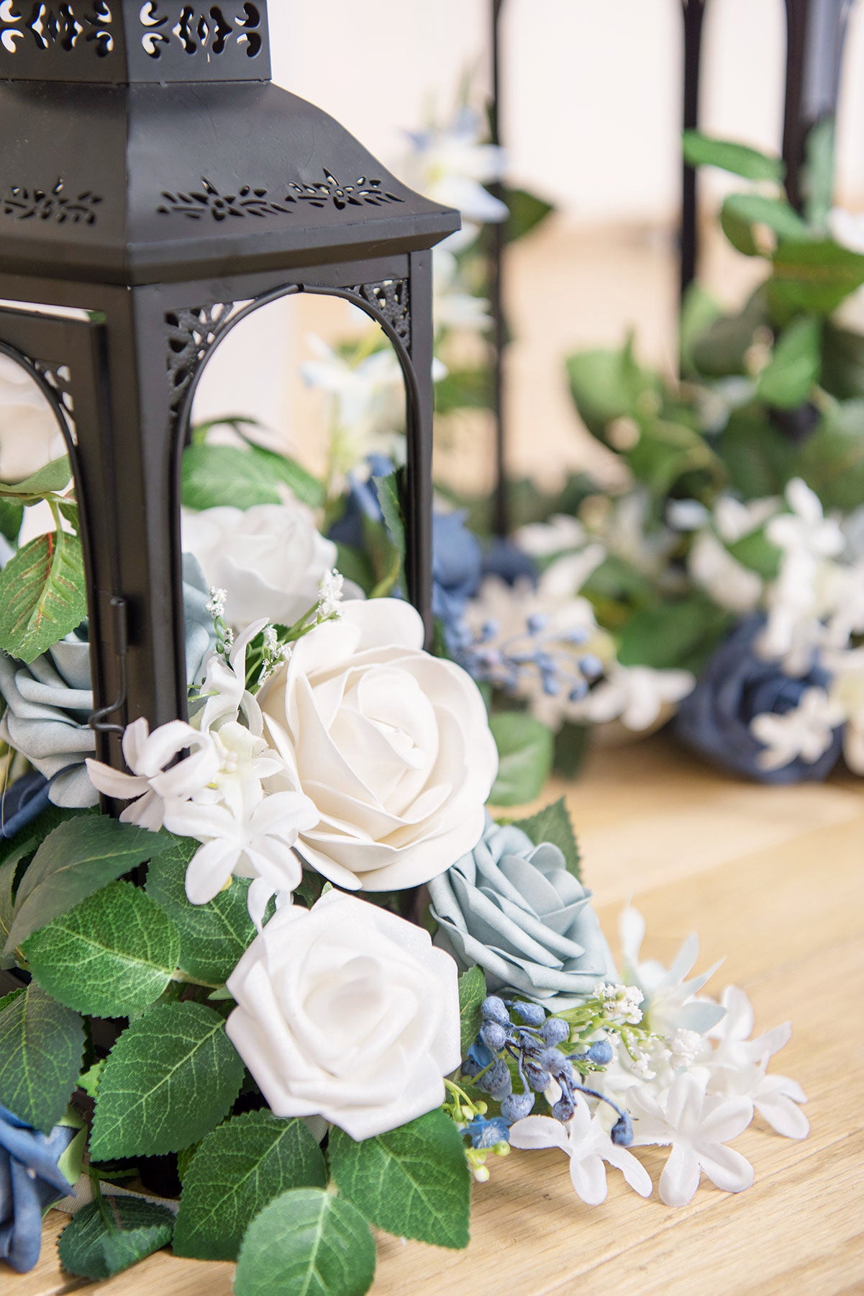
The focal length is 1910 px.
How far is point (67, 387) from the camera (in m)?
0.526
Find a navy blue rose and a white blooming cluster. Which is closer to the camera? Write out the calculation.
Navy blue rose: at (741, 705), depth: about 88.2 cm
White blooming cluster: at (674, 1083), depth: about 58.2 cm
Depths: 58.2 < 88.2
Closer: white blooming cluster
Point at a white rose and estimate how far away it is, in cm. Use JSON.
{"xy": [383, 749], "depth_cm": 57.9}
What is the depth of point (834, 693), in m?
0.856
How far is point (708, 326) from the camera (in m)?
0.905
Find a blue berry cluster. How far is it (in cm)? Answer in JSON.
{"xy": [535, 1063], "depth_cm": 57.6}
